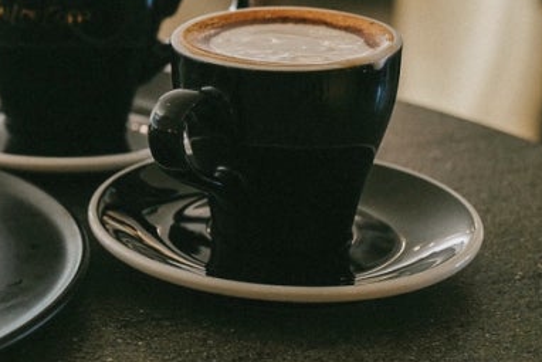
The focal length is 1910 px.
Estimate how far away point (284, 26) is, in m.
0.747
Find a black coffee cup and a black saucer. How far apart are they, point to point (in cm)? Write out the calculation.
Black coffee cup: at (75, 23), depth ≈ 79.4 cm
Black saucer: at (378, 250), depth ≈ 71.3 cm
Gap in the image plane ≈ 14.3 cm
Depth gap = 79.4 - 71.3 = 8.1 cm
Straight-line distance = √(gap in the image plane² + depth gap²) = √(14.3² + 8.1²) = 16.4 cm
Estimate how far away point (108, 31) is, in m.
0.801
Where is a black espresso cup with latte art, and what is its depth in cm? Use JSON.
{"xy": [277, 132], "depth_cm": 67.8}
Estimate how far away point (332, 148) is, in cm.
68.2
